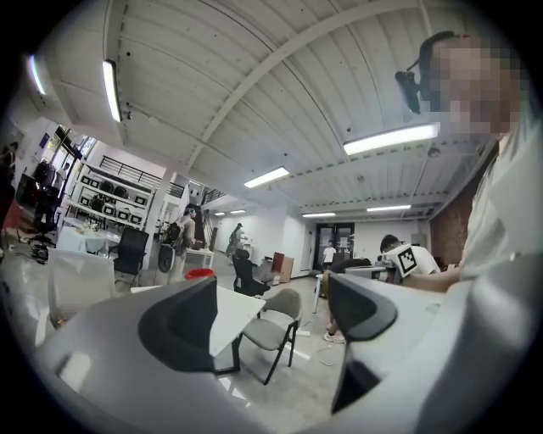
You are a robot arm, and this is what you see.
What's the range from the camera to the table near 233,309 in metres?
0.71 m

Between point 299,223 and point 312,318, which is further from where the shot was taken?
Point 299,223

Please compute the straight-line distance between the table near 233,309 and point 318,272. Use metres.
5.77 m

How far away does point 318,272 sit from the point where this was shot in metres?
5.54 m

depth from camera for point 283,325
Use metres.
1.66 m

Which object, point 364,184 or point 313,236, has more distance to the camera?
Point 313,236

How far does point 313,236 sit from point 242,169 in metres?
4.63 m

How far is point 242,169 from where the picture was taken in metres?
3.03 m

